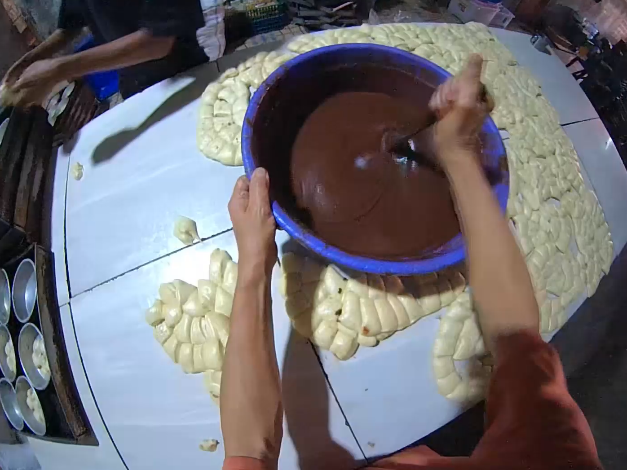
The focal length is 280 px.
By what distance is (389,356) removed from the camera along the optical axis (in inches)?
16.60

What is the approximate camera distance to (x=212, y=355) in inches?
15.68

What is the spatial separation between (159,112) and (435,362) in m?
0.805

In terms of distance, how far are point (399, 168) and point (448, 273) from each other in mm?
209

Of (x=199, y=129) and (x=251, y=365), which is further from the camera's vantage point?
(x=199, y=129)

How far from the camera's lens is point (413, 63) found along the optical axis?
44.2cm

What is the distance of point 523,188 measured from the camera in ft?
1.635

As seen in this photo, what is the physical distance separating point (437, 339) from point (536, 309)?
22.4cm

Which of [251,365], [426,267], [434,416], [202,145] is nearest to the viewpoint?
[251,365]

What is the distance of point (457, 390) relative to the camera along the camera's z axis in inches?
15.49

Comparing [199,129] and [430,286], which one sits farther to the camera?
[199,129]

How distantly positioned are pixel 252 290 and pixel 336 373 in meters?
0.222

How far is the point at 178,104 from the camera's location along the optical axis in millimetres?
554

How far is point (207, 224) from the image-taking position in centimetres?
48.6

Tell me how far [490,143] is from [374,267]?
0.306m

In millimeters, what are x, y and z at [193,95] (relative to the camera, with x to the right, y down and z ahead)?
(-290, -332, 556)

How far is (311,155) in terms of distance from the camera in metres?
0.468

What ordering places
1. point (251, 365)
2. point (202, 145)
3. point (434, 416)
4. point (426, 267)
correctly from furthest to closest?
1. point (202, 145)
2. point (434, 416)
3. point (426, 267)
4. point (251, 365)

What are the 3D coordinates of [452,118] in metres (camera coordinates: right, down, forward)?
(0.149, -0.126, 0.252)

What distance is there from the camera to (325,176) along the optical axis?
18.06 inches

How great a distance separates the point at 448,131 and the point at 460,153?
28mm

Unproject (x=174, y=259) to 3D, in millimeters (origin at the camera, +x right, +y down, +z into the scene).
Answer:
(-257, 46, 464)

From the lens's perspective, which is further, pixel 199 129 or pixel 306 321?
pixel 199 129
